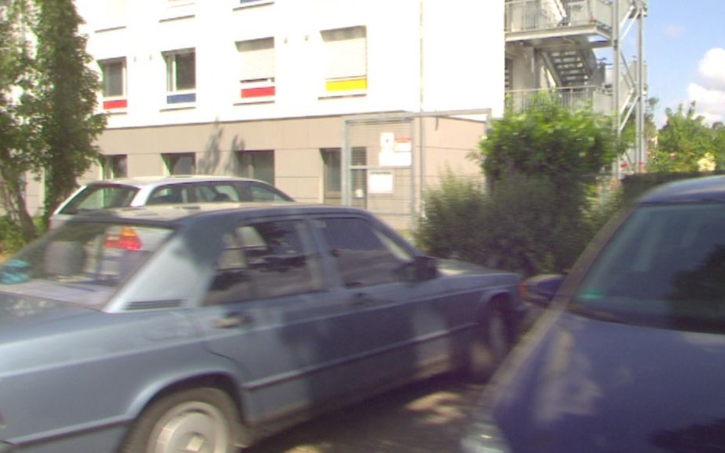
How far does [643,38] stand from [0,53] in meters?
20.3

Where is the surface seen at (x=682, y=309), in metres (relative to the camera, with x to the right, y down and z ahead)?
(1.70, 0.43, 3.95)

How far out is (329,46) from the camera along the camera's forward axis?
2225cm

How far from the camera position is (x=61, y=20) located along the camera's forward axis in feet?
41.1

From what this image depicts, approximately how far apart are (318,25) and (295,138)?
10.5ft

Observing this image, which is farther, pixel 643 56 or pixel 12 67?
pixel 643 56

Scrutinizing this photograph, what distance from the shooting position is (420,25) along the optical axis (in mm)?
21031

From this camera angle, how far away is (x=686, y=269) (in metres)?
4.56

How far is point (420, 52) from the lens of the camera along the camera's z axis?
21067 mm

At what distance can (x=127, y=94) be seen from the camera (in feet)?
91.5

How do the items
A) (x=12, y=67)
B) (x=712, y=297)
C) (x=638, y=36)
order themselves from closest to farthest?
(x=712, y=297), (x=12, y=67), (x=638, y=36)

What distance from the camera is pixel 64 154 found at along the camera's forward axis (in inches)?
594

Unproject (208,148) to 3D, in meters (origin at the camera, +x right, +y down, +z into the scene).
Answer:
(-4.77, -2.38, 25.15)

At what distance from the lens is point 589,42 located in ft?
81.0

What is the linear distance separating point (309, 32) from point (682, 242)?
19.0 m

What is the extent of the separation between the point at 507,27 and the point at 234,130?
30.6 ft

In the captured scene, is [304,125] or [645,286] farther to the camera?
[304,125]

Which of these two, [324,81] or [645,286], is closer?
[645,286]

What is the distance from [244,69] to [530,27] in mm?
10024

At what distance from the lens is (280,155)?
23306mm

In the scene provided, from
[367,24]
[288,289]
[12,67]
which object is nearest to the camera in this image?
[288,289]

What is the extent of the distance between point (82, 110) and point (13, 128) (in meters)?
2.06

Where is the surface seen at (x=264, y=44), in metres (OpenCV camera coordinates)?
(-2.91, -5.31, 23.80)
